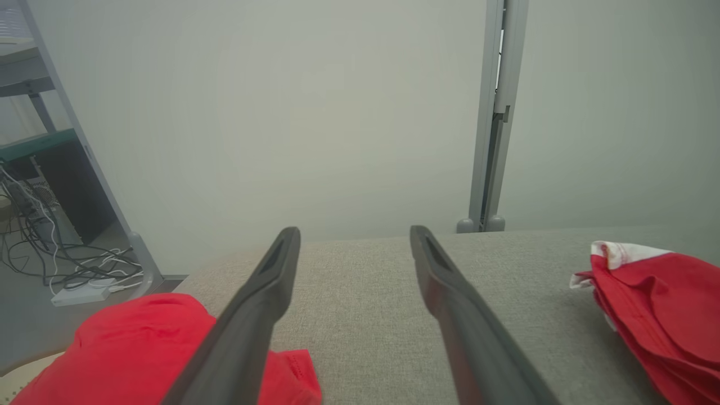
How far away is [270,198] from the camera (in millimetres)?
719

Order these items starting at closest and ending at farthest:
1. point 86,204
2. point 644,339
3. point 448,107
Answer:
point 644,339
point 448,107
point 86,204

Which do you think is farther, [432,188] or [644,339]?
[432,188]

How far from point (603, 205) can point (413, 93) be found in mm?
537

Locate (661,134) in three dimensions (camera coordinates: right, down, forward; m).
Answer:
(0.646, -0.173, 0.564)

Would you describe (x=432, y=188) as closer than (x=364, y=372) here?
No

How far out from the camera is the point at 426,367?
0.223 m

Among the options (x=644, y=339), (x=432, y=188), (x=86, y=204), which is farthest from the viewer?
(x=86, y=204)

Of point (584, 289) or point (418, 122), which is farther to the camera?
point (418, 122)

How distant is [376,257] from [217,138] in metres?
0.515

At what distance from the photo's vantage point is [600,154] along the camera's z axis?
0.600 m

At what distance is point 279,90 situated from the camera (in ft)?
1.947

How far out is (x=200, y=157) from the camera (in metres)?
0.681

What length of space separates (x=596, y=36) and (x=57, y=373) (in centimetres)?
87.5

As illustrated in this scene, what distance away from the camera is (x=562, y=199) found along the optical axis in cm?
66.1

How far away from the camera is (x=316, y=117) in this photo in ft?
2.013

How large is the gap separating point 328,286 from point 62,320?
1093mm

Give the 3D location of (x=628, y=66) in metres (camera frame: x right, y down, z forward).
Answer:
(0.524, -0.292, 0.516)

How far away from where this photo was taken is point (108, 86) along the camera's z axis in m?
0.612

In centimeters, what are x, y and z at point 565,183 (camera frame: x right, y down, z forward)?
(47.9, -7.5, 64.0)

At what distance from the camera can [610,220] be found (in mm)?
667

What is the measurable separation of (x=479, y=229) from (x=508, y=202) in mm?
99

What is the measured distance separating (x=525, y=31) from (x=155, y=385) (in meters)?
0.734
